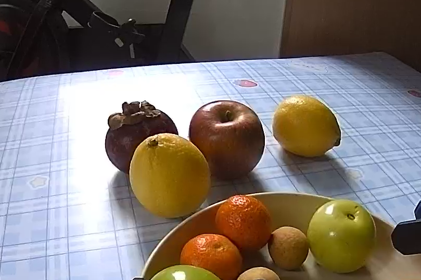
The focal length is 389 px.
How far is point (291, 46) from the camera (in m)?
0.71
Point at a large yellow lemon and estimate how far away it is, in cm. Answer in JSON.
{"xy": [169, 176], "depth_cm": 25.4}
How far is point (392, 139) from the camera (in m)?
0.40
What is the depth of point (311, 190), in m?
0.32
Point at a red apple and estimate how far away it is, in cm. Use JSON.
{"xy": [227, 138], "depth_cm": 29.3}
